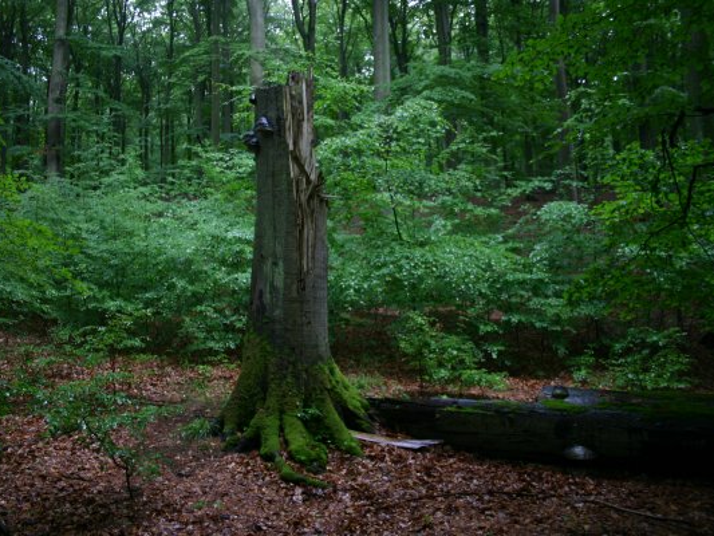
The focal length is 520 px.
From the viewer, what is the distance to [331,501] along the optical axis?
4507 millimetres

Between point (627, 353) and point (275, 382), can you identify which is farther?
point (627, 353)

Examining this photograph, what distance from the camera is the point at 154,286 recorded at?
1021 cm

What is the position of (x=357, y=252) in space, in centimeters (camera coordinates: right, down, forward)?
(0, -31, 1046)

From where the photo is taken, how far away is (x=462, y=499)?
4.53m

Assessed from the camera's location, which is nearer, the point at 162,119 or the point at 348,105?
the point at 348,105

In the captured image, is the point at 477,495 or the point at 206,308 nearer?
the point at 477,495

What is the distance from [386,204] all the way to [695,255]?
526 cm

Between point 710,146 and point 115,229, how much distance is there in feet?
32.7

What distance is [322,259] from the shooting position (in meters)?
6.06

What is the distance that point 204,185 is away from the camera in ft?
44.8

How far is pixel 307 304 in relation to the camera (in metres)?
5.85

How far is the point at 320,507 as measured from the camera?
4423mm

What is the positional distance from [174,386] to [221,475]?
3578 millimetres

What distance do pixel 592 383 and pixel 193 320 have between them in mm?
7293

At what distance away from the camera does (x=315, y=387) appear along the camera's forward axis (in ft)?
18.8

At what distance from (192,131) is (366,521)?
68.2 ft

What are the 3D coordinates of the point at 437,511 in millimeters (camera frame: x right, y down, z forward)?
(666, 2021, 4329)

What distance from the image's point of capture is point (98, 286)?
1036 centimetres

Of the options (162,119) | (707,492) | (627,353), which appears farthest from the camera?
(162,119)

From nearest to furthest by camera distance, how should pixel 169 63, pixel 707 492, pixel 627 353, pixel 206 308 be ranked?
pixel 707 492, pixel 206 308, pixel 627 353, pixel 169 63

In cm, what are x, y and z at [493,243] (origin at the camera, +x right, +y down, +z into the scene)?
(284, -52, 1089)

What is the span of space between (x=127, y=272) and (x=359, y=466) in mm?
7230
